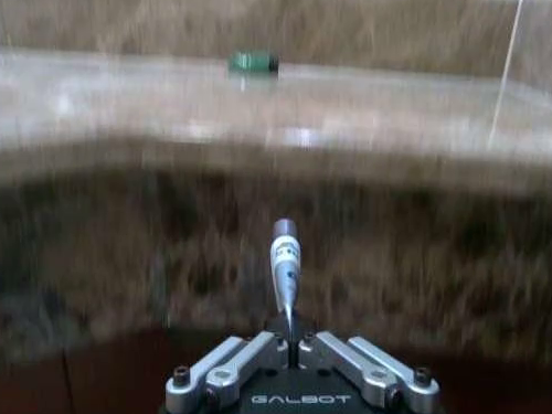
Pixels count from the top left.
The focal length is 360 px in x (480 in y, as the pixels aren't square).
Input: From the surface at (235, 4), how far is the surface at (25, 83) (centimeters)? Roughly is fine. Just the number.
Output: 37
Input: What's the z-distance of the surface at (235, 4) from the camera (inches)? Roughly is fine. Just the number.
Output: 27
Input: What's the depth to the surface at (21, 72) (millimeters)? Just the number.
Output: 563
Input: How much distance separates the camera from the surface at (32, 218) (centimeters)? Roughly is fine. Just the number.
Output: 37
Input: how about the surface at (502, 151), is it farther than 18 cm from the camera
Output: Yes.
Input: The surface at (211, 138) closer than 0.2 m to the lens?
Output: No.
